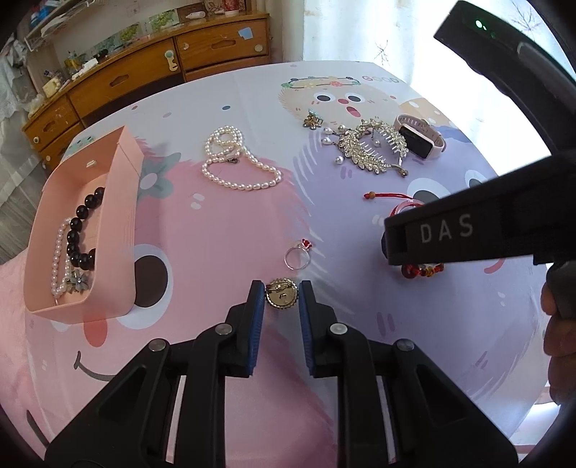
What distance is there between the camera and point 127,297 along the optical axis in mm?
127

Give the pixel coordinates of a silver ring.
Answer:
(296, 253)

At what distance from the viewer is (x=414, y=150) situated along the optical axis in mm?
202

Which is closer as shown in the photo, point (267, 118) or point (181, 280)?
point (181, 280)

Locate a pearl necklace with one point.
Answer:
[234,162]

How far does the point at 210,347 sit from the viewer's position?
0.206 feet

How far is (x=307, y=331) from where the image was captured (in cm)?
7.9

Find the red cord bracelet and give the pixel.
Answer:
[421,268]

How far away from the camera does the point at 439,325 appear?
12.1 centimetres

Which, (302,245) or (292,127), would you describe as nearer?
(302,245)

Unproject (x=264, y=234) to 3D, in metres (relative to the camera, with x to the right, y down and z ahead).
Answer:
(-0.013, 0.006, 0.161)

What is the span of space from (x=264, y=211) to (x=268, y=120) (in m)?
0.12

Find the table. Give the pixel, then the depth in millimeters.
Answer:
[223, 230], 164 millimeters

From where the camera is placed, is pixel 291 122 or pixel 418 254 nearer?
pixel 418 254

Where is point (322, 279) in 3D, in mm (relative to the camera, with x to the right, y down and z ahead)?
(27, 36, 144)

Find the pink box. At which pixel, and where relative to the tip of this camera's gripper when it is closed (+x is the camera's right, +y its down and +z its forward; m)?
(115, 230), offset (-0.125, -0.031, 0.001)

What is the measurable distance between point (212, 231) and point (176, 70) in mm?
811

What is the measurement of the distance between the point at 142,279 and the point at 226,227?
0.08m

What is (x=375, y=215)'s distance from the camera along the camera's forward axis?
0.552ft

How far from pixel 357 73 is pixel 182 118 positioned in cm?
30.9

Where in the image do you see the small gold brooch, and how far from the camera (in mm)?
[282, 295], 132 mm

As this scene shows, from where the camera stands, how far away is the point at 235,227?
6.48 inches

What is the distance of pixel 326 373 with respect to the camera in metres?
0.06
